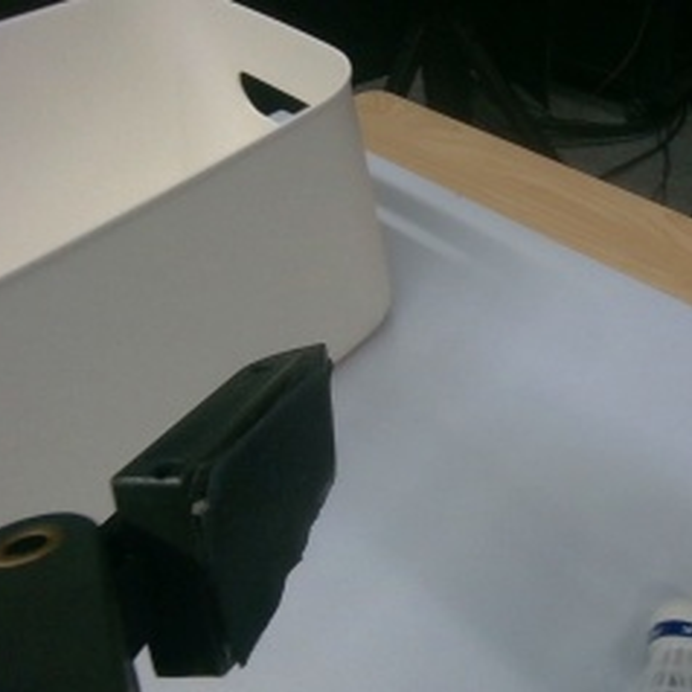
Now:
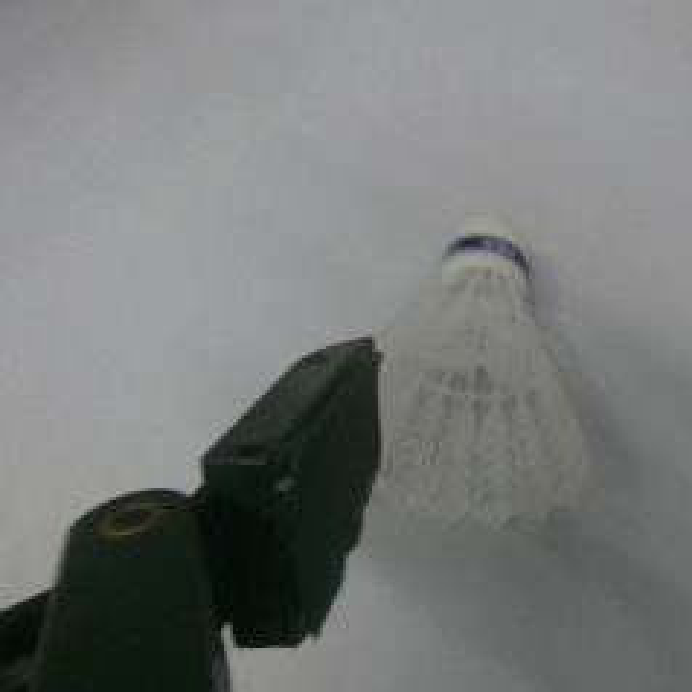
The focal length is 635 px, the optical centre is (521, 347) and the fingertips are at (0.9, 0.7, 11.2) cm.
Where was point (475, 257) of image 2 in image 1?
[681, 640]
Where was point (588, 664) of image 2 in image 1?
out of view
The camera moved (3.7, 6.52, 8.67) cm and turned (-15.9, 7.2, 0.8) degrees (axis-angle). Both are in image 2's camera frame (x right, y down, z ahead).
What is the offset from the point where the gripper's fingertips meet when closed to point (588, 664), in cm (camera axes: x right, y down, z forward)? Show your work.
Same point in image 1: out of view, so can't triangulate
Depth ≈ 15.7 cm
Right of the camera = (x - centre x) × depth / focal length = (588 - 521) × 15.7 / 635 = 1.7 cm
Down from the camera = (y - centre y) × depth / focal length = (664 - 347) × 15.7 / 635 = 7.8 cm
From the fingertips = (right, down, depth) - fingertips = (1.7, 7.8, 15.7) - (0.9, 0.7, 11.2) = (0.8, 7.1, 4.5) cm
Between the fingers? no
